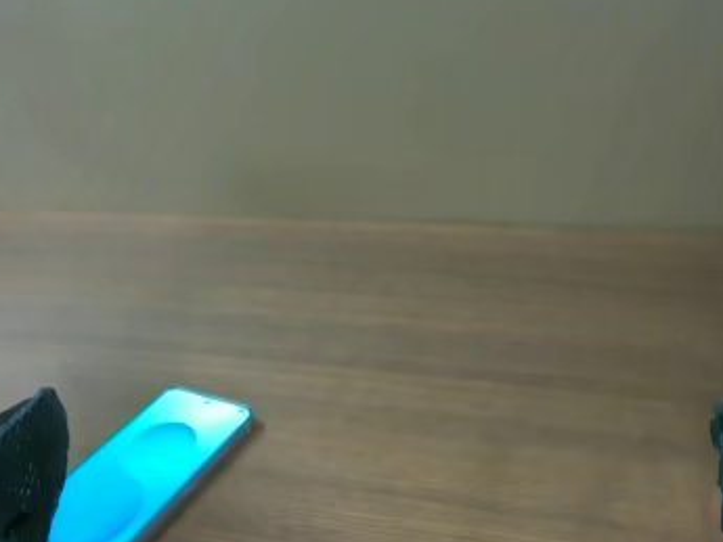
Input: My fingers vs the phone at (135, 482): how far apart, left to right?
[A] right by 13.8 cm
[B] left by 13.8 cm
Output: [B]
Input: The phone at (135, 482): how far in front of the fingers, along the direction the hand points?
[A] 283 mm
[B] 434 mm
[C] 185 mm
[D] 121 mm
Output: [C]
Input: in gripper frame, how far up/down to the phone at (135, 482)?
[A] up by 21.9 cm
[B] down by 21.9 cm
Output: [B]
